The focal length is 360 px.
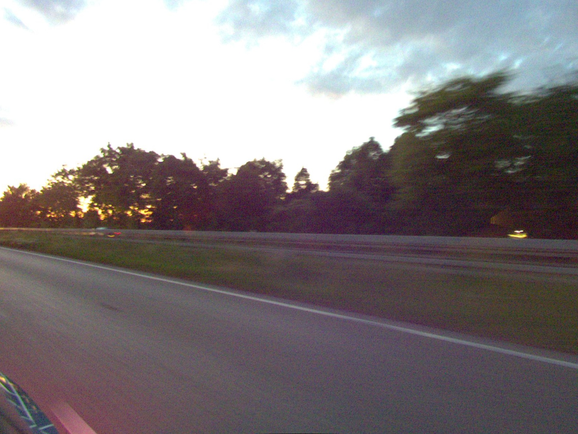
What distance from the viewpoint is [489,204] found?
17.8m

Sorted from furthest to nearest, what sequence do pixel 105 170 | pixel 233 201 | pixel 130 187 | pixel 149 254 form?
1. pixel 105 170
2. pixel 130 187
3. pixel 233 201
4. pixel 149 254

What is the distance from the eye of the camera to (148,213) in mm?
44460

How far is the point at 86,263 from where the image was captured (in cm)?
1382

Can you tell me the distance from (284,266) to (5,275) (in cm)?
810

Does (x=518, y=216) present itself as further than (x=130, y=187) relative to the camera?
No

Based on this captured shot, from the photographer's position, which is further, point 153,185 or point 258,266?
point 153,185

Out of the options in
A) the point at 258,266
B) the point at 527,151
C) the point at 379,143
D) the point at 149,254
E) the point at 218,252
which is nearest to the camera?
the point at 258,266

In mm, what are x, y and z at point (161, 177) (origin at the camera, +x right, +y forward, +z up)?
(-13236, 37993, 4004)

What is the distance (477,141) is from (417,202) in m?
5.45

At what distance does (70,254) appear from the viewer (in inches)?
624

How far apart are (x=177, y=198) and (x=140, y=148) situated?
74.7 ft

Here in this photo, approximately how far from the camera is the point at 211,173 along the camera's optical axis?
36.4 m

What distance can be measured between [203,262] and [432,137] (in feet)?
44.9

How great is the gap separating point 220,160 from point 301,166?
1037 cm

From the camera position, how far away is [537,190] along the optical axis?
1782 cm

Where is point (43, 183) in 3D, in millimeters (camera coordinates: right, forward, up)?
(-38044, 57597, 5005)

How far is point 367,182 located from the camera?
33733 millimetres

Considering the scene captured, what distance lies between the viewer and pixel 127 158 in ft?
149

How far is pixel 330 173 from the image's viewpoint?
45.8 metres

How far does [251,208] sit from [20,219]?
73.9 meters

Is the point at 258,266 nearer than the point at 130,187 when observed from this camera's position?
Yes

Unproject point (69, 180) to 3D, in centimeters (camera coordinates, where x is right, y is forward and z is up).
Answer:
(-3038, 5126, 488)
